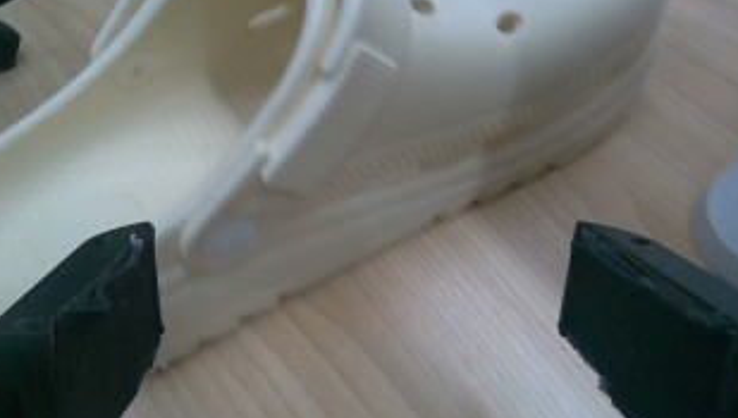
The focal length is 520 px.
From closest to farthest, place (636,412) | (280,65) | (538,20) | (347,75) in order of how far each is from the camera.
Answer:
(636,412)
(347,75)
(538,20)
(280,65)

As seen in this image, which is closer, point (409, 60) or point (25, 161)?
point (409, 60)

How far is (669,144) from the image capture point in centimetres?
19.7

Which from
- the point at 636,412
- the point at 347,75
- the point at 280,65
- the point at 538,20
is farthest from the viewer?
the point at 280,65

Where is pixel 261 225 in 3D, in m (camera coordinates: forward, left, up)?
(0.149, 0.032, -0.005)

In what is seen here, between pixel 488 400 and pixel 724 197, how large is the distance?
101mm

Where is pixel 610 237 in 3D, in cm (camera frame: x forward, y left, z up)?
(8.9, -3.9, -0.5)

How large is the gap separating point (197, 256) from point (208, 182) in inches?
0.81

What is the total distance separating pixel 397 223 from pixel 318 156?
0.051 m

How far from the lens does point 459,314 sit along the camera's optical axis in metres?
0.174

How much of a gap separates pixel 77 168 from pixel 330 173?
99mm

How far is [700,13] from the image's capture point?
0.739 feet

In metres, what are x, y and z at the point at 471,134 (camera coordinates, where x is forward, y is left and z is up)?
(0.169, -0.032, 0.023)

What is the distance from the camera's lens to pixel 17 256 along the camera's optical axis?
6.35 inches

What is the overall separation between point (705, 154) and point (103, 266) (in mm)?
200

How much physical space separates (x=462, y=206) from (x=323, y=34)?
0.085 m

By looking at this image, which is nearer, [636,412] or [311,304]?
[636,412]

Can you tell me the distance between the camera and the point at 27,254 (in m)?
0.162

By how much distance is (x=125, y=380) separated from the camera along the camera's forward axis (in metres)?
0.075

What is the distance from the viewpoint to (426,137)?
16.1cm

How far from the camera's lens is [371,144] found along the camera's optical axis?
153mm

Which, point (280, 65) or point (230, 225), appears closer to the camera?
point (230, 225)

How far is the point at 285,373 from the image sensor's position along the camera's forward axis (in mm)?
168
